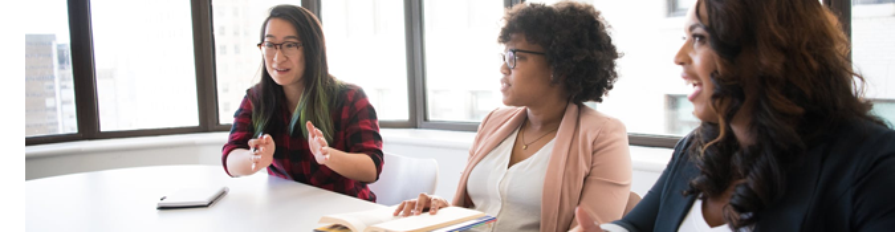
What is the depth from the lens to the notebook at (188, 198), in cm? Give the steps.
Edge pixels: (159, 199), (225, 195)
Real size across the line of sight ≈ 19.8 cm
Size in the image = sqrt((225 - 159)^2 + (199 - 195)^2) = 66 px
Focal length ≈ 610 px
Distance = focal length * real size / size in the image = 610 * 19.8 / 66 = 183.0 cm
